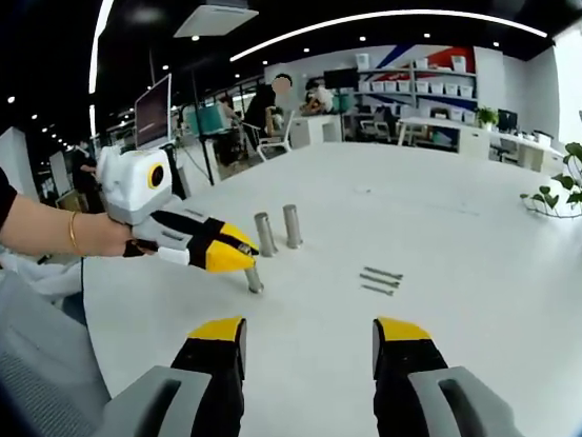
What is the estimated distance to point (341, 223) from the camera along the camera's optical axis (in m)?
0.387

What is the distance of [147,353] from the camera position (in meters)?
0.184

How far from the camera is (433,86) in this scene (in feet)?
11.787

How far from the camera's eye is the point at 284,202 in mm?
500

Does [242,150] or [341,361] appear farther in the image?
[242,150]

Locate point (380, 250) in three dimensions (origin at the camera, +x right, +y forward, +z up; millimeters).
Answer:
(130, 305, -46)

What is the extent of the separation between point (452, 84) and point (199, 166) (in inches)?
205.04

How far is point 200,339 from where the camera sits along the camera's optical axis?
78 millimetres

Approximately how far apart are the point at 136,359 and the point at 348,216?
0.406 m

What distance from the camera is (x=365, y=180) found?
0.563 meters

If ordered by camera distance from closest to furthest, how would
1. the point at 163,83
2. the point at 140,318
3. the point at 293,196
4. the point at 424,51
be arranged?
the point at 140,318 < the point at 293,196 < the point at 163,83 < the point at 424,51

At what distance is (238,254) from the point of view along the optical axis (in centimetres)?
21.3

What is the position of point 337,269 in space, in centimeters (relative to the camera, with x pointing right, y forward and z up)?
(6.1, 28.6, -6.7)

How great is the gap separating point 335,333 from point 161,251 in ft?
0.623

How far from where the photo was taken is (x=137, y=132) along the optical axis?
2.518ft

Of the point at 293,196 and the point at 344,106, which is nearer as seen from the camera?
the point at 293,196

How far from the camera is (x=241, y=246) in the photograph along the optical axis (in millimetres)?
225

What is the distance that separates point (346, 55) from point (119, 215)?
19.984 ft

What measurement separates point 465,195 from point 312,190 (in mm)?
392

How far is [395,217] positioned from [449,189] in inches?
9.21

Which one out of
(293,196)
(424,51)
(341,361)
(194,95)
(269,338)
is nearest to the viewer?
(341,361)

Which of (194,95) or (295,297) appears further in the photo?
(194,95)

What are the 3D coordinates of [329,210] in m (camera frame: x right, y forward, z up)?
(0.077, 0.438, 0.017)
